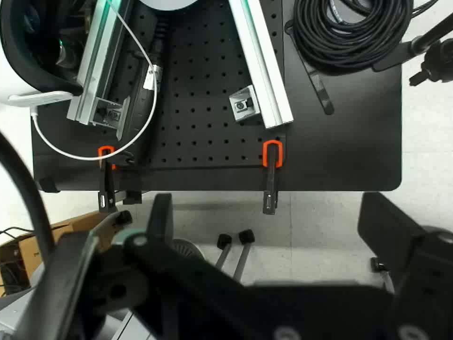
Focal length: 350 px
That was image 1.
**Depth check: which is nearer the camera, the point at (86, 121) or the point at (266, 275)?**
point at (86, 121)

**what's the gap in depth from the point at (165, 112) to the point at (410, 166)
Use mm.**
677

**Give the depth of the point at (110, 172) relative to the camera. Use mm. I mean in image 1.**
568

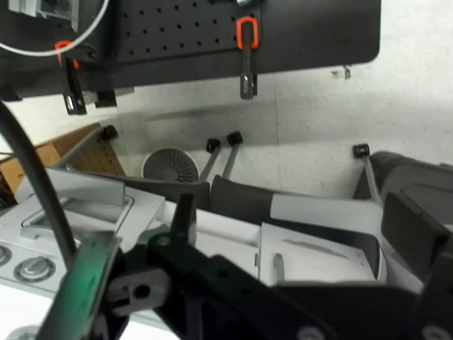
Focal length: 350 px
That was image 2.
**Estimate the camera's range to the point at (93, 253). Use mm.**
103

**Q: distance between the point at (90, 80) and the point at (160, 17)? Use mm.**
151

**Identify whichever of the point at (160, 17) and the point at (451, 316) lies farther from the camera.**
point at (160, 17)

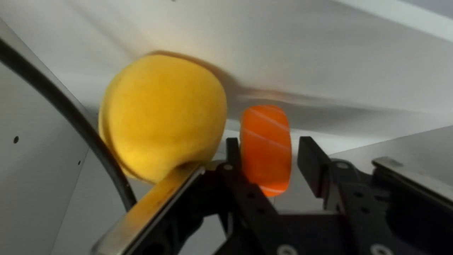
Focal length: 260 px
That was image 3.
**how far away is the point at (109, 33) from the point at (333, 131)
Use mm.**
153

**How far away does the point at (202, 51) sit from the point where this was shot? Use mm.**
123

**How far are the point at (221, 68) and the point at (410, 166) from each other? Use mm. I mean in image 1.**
965

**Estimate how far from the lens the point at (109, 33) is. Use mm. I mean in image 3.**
125

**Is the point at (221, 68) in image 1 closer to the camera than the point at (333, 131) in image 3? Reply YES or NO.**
NO

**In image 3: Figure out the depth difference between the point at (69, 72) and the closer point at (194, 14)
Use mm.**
82

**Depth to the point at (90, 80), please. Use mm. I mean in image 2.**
545

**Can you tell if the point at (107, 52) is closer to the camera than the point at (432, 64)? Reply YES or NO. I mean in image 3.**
NO

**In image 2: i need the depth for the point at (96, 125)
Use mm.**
1398

